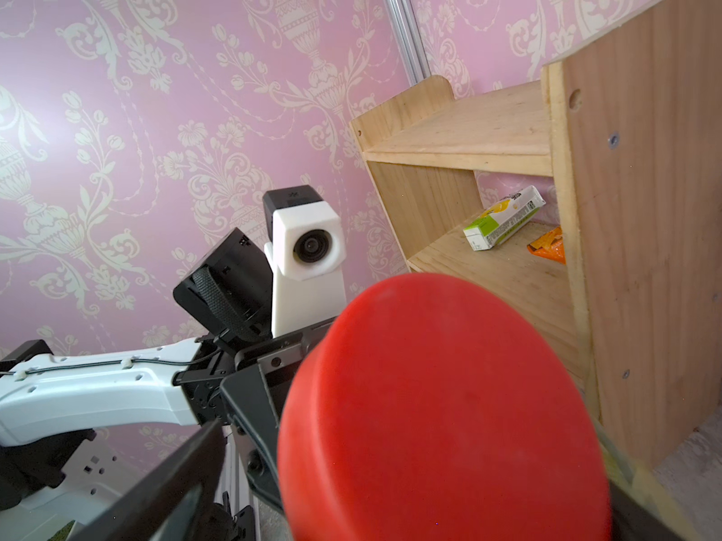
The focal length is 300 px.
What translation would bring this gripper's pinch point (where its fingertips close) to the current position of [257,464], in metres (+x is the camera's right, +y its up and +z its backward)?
(-0.056, -0.044, -0.064)

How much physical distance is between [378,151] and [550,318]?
321 mm

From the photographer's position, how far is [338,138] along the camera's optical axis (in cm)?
67.1

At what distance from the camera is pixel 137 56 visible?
51.7 centimetres

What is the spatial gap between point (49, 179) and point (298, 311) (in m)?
0.61

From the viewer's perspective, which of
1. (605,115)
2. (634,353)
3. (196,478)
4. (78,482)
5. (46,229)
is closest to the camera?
(196,478)

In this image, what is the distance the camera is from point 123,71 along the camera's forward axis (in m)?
0.52

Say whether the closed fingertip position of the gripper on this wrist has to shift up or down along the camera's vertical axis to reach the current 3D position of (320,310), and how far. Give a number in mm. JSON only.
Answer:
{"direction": "up", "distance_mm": 25}

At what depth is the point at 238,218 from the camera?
646 millimetres

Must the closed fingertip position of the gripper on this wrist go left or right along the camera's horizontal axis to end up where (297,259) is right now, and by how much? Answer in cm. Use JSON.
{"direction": "left", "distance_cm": 3.6}

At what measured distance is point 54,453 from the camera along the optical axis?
1.053 feet

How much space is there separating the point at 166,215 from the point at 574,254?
0.66m

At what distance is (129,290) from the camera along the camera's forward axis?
2.013 feet

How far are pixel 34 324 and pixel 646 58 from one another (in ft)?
2.93

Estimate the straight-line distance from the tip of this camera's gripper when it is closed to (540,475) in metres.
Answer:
0.05

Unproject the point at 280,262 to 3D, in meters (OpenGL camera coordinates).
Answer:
(-0.041, 0.004, -0.157)

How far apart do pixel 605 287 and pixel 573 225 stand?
66 millimetres

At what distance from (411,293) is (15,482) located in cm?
43.5

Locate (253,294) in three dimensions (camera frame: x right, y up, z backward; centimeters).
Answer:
(-8.3, -1.7, -23.8)

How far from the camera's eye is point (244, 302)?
0.24m

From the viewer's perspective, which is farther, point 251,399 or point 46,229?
point 46,229

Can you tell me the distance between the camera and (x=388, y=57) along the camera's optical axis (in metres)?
0.66

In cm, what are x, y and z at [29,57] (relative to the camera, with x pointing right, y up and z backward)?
(-51.0, 30.5, -47.5)

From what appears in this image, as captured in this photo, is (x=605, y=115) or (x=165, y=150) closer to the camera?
(x=605, y=115)

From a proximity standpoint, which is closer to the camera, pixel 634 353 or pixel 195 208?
pixel 634 353

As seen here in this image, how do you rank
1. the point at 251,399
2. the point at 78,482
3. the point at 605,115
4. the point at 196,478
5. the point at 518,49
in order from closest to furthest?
the point at 196,478 → the point at 251,399 → the point at 605,115 → the point at 78,482 → the point at 518,49

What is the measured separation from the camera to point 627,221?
0.22 meters
